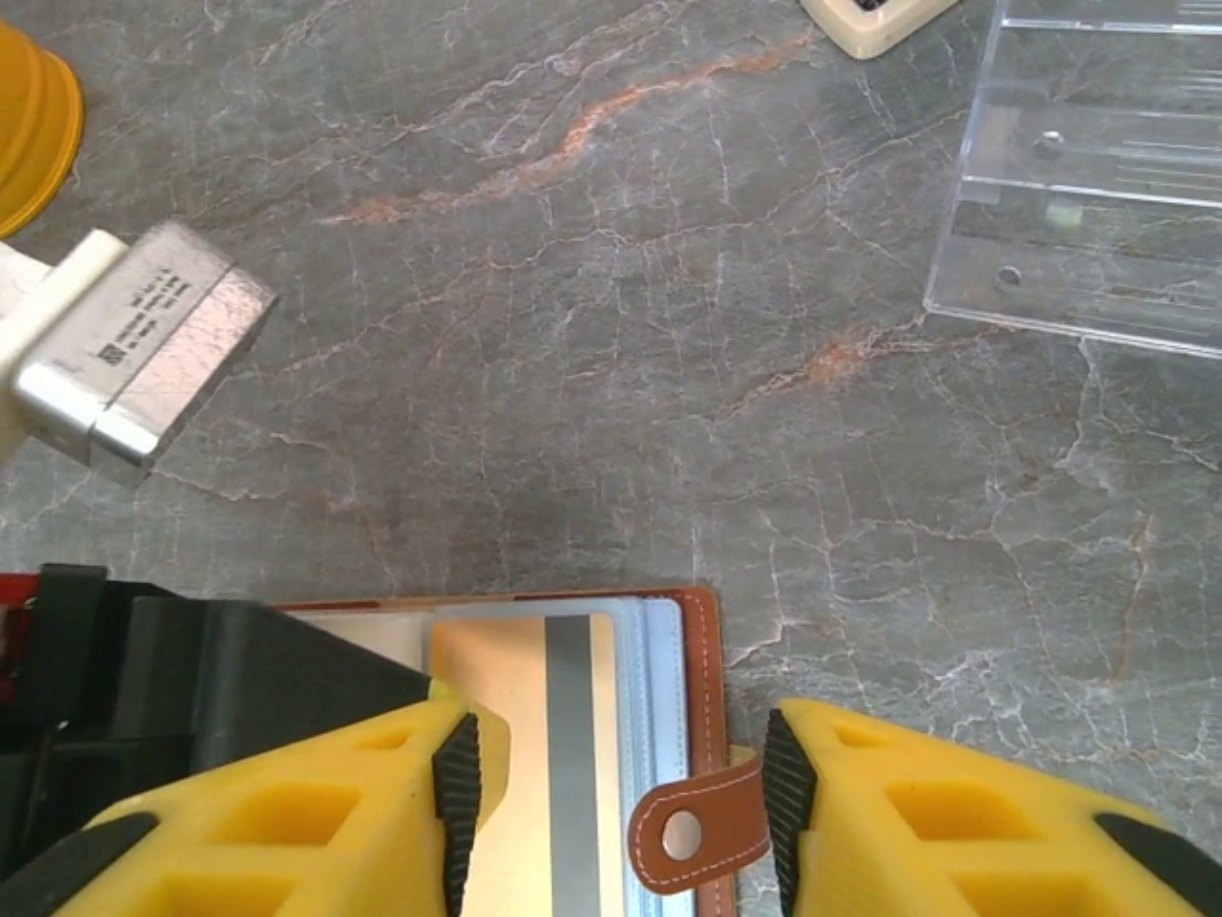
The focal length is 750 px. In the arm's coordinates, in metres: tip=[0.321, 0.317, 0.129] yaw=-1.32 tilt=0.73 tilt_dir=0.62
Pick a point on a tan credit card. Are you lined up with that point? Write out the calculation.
Tan credit card: pixel (541, 673)
Where the gripper would land if lowered straight down: (751, 672)
Gap right in the image: about -0.054 m
Gap up in the image: about -0.001 m
Image right, in the arm's axes = (cos(yaw), sin(yaw)) = (cos(-1.32), sin(-1.32)) = (0.248, -0.969)
Image up, in the arm's axes = (-sin(yaw), cos(yaw)) = (0.969, 0.248)
Move = gap right * image right + gap up * image up = -0.054 * (0.248, -0.969) + (-0.001) * (0.969, 0.248) = (-0.014, 0.052) m
Goal = tip + move = (0.321, 0.317) + (-0.014, 0.052) = (0.307, 0.369) m
Distance to move = sqrt((-0.014)^2 + 0.052^2) = 0.054 m
Lined up (within 0.02 m)? 0.054 >= 0.02, so no
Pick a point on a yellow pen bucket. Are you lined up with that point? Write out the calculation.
Yellow pen bucket: pixel (41, 94)
Where the gripper would land if lowered straight down: (751, 672)
Gap right in the image: about -0.270 m
Gap up in the image: about 0.220 m
Image right, in the arm's axes = (cos(yaw), sin(yaw)) = (cos(-1.32), sin(-1.32)) = (0.248, -0.969)
Image up, in the arm's axes = (-sin(yaw), cos(yaw)) = (0.969, 0.248)
Move = gap right * image right + gap up * image up = -0.270 * (0.248, -0.969) + 0.220 * (0.969, 0.248) = (0.146, 0.316) m
Goal = tip + move = (0.321, 0.317) + (0.146, 0.316) = (0.467, 0.633) m
Distance to move = sqrt(0.146^2 + 0.316^2) = 0.348 m
Lined up (within 0.02 m)? 0.348 >= 0.02, so no
